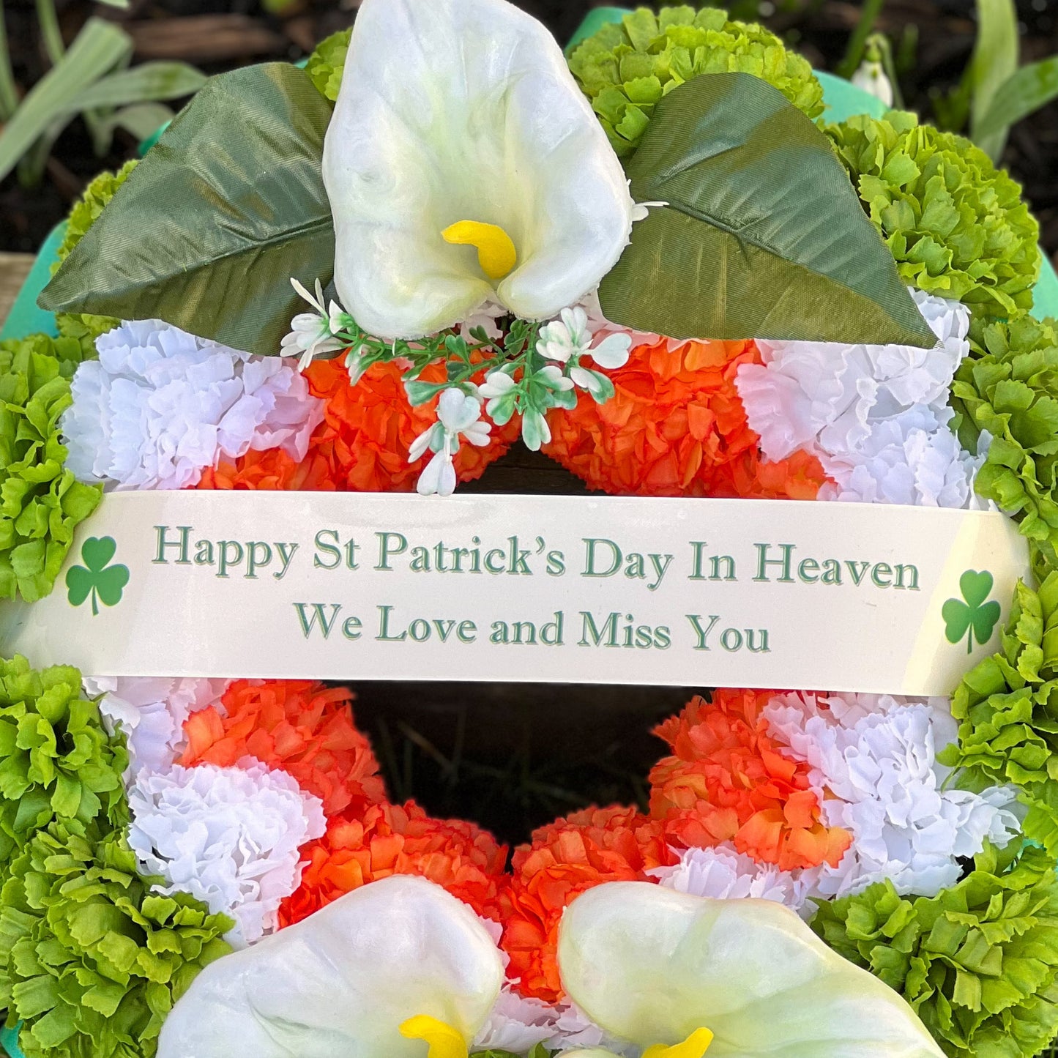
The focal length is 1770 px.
the green carnation @ (943, 211) distance from lens - 60.9 cm.
the white carnation @ (179, 408) overall length - 8.9 cm.
the green silk leaf @ (753, 228) aperture needed - 8.3 cm.
sensor-to-white carnation @ (179, 408) distance - 60.4 cm.
the green carnation @ (943, 211) span - 8.9 cm.
